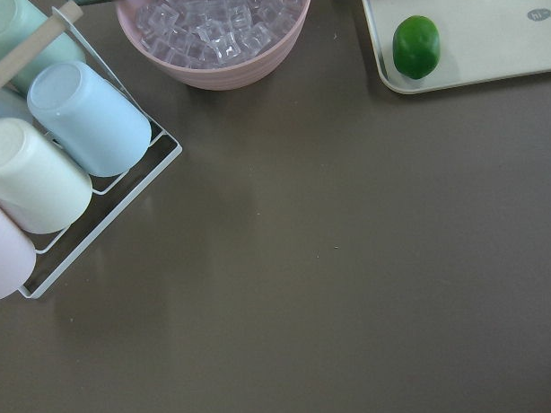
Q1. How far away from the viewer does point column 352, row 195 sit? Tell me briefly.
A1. 0.453 metres from the camera.

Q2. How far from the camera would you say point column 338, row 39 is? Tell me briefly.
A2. About 0.502 metres.

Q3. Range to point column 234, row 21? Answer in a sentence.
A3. I'd say 0.443 metres.

